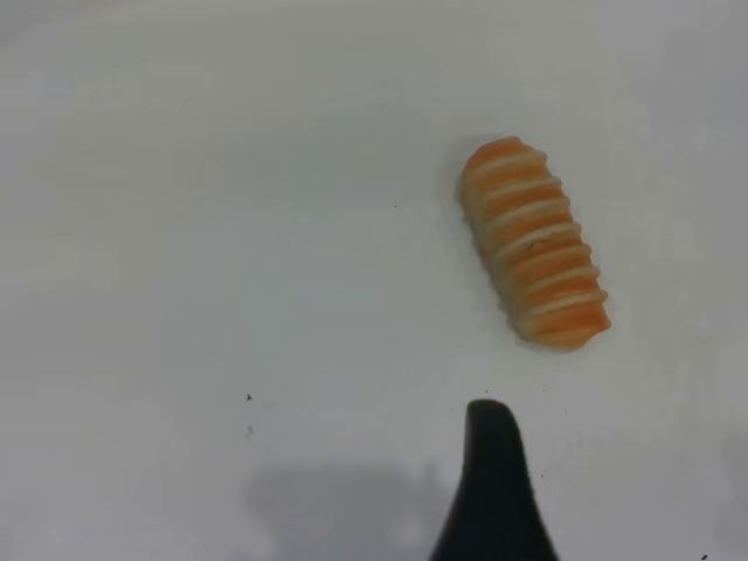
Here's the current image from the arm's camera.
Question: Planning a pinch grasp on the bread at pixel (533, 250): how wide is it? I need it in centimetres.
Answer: 6.2 cm or so.

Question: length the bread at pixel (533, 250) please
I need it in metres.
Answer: 0.145 m or so.

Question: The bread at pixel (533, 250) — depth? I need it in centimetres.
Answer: Approximately 44.5 cm.

